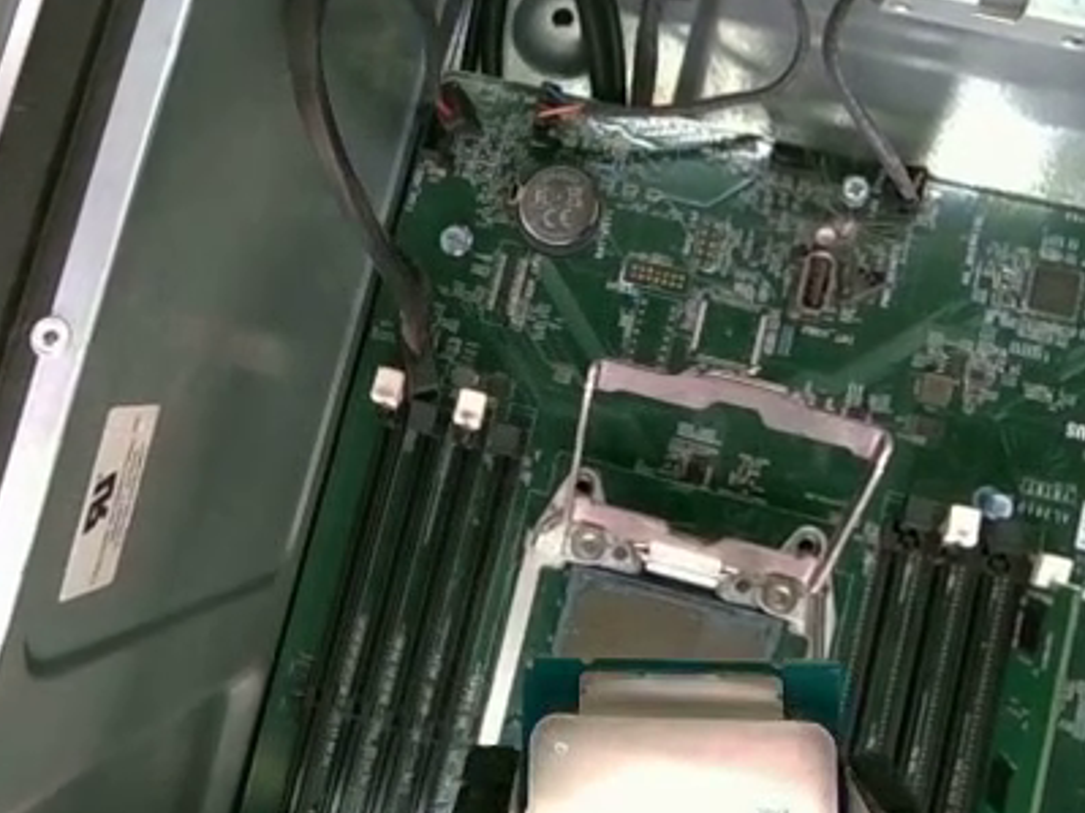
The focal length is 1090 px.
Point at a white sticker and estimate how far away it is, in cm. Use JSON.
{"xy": [129, 436], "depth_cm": 16.9}
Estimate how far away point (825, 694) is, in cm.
16.0
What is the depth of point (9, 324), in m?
0.129
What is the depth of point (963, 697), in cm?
24.6
